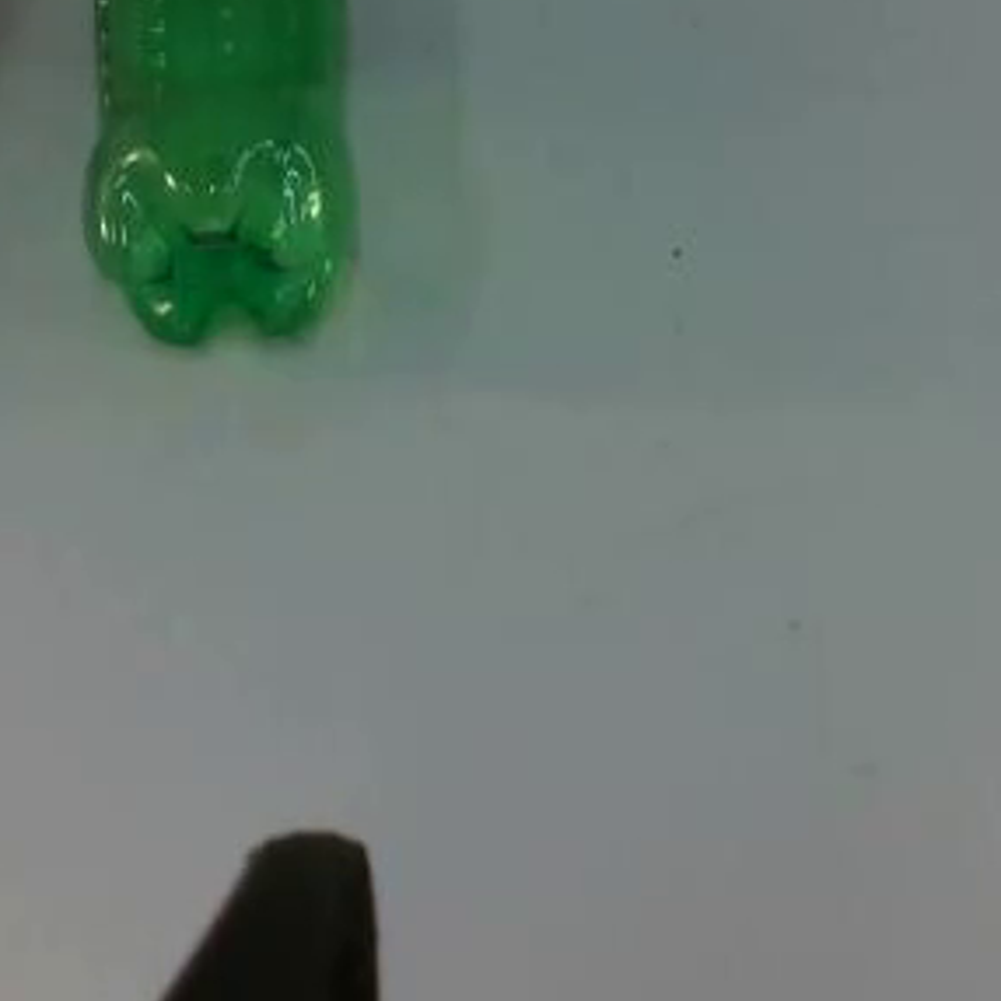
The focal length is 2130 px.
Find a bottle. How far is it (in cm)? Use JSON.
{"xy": [218, 194], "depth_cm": 47.7}
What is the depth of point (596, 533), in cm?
47.7
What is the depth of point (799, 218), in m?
0.541
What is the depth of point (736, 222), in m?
0.540
